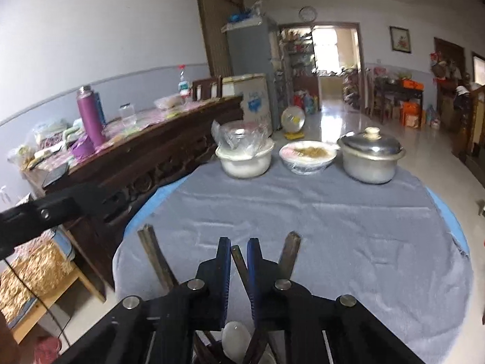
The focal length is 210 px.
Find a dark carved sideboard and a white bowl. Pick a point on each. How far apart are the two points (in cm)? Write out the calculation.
Dark carved sideboard: pixel (160, 154), depth ≈ 63.8 cm
White bowl: pixel (239, 165), depth ≈ 61.9 cm
Gap across the image ≈ 25.2 cm
Depth gap = 63.8 - 61.9 = 1.9 cm
Total distance = √(gap across the image² + depth gap²) = √(25.2² + 1.9²) = 25.3 cm
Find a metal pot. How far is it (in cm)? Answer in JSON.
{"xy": [372, 154], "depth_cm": 47.2}
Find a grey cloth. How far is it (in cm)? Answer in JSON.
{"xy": [380, 244], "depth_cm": 34.0}
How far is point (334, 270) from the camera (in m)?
0.32
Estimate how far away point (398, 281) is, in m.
0.26
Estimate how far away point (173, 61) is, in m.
1.84
